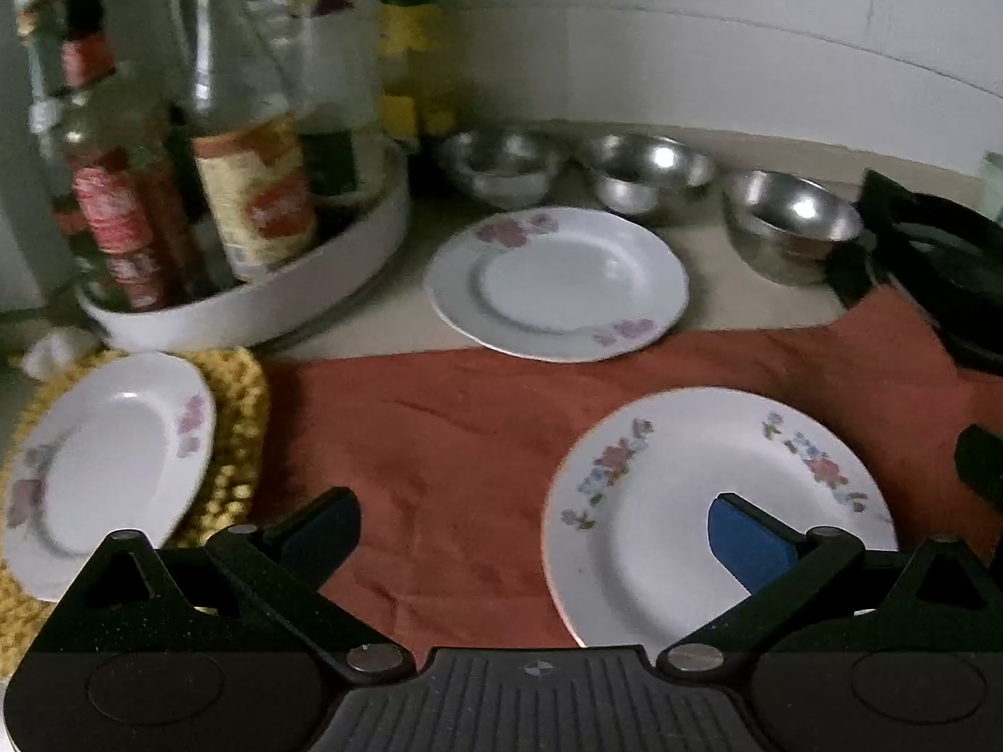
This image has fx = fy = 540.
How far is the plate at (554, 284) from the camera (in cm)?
36.5
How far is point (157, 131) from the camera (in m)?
0.234
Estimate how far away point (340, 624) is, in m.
0.068
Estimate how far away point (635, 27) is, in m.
0.442
